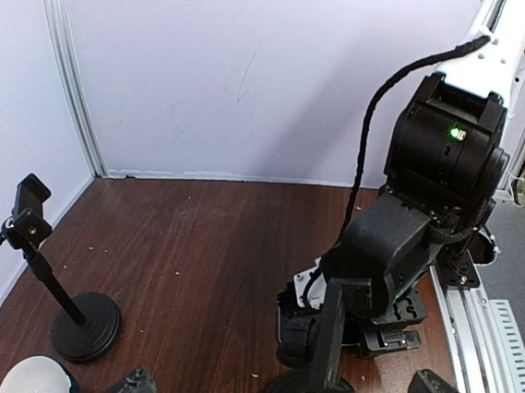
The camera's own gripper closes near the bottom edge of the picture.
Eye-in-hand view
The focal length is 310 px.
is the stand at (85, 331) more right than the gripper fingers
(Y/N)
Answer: N
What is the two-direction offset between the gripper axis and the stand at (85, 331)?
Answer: 26.1 cm to the left; 17.7 cm down
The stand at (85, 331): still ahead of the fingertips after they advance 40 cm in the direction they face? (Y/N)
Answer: N
